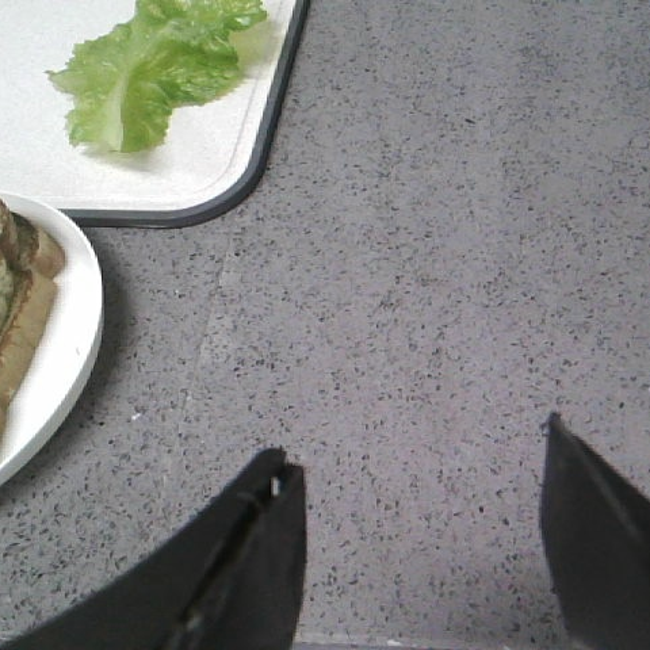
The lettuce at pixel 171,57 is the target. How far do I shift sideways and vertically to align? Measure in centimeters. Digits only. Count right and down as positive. [-14.4, -7.1]
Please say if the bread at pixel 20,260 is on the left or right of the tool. left
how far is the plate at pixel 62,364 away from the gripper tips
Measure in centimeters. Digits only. 24.2
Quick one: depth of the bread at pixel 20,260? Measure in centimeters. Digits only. 31.2
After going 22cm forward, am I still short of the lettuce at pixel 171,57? yes
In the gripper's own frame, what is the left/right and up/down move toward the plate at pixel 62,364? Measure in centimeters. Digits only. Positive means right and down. [-15.8, 5.8]
